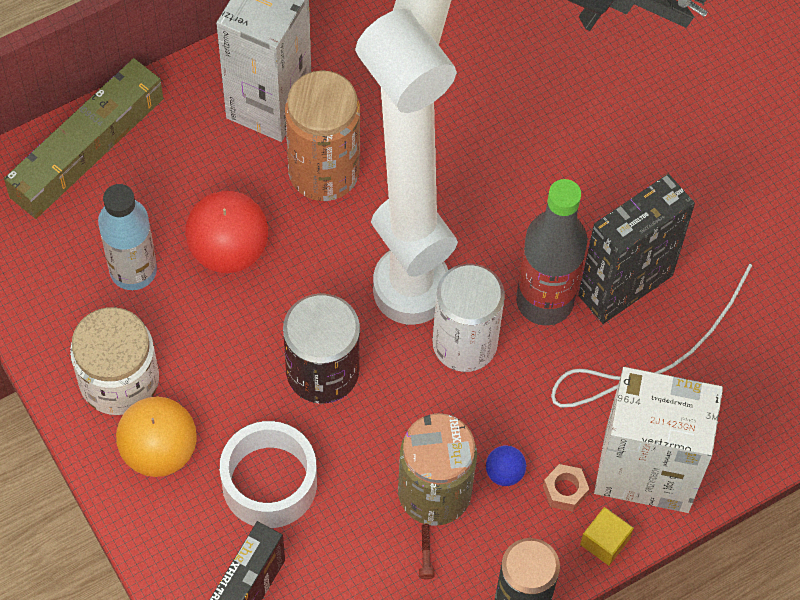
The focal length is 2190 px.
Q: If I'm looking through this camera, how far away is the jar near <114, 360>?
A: 6.9 ft
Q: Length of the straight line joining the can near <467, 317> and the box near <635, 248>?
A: 0.6 ft
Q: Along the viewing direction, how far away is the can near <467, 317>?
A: 6.9 ft
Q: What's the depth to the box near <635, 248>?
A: 6.9 ft
